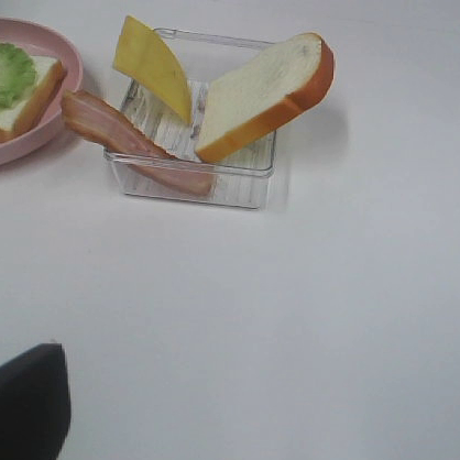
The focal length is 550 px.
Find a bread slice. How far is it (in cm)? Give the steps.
Pixel: (288, 77)
Edge pixels: (199, 133), (331, 51)
Size in the image = √((331 − 199)² + (133 − 51)²) = 155 px
True size ≈ 13.1 cm
Distance from the camera = focal length × true size / size in the image = 550 × 13.1 / 155 = 46.5 cm
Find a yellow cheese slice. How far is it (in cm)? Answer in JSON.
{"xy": [144, 57], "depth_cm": 49.1}
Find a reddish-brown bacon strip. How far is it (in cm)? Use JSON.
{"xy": [100, 123], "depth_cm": 41.7}
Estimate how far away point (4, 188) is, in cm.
45.2
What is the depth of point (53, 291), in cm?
39.4
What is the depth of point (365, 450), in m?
0.34
